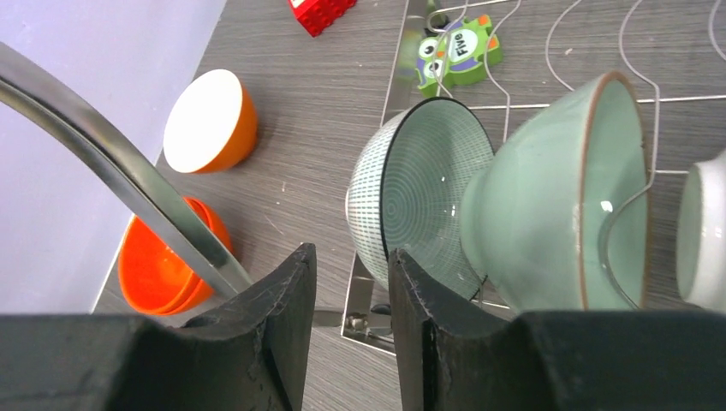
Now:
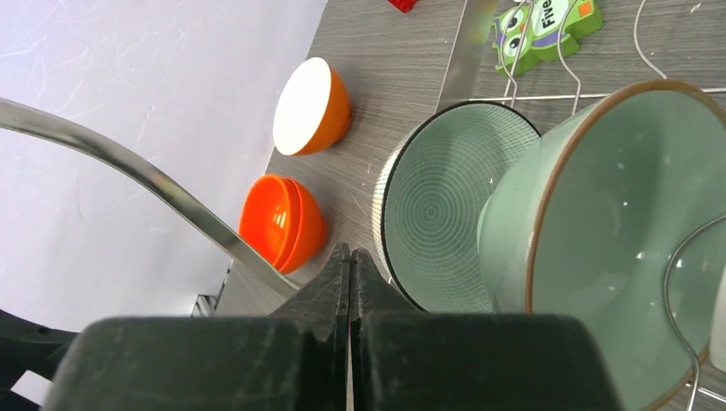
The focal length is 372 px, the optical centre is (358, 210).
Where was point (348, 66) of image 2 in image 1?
[251, 84]
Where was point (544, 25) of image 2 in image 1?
[458, 53]
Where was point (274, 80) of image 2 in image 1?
[152, 97]
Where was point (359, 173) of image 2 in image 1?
[271, 192]
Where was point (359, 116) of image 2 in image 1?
[267, 134]
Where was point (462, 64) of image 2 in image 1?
[401, 76]
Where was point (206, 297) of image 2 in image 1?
hidden
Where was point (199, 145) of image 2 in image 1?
[48, 166]
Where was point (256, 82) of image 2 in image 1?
[130, 96]
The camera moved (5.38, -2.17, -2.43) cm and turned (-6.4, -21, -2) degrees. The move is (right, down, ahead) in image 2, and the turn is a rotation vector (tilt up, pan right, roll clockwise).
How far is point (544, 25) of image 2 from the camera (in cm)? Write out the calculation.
Same point in image 1: (458, 53)
Lens distortion: small
Corrected for the turn = (458, 53) rotated by (6.4, 21, 2) degrees = (651, -31)
Shift in x = 651 - 544 = 107 px
Pixels from centre = 651 - 358 = 293 px
Depth = (focal length * move right - pixels from centre * move ahead) / shift = (372 * 5.38 - 293 * (-2.43)) / 107 = (2001.36 - (-711.99)) / 107 = 2713.35 / 107 = 25.4 cm
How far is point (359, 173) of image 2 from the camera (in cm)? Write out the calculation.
Same point in image 1: (271, 192)
Lens distortion: small
Corrected for the turn = (271, 192) rotated by (6.4, 21, 2) degrees = (411, 150)
Shift in x = 411 - 359 = 52 px
Pixels from centre = 411 - 358 = 53 px
Depth = (focal length * move right - pixels from centre * move ahead) / shift = (372 * 5.38 - 53 * (-2.43)) / 52 = (2001.36 - (-128.79)) / 52 = 2130.15 / 52 = 41.0 cm
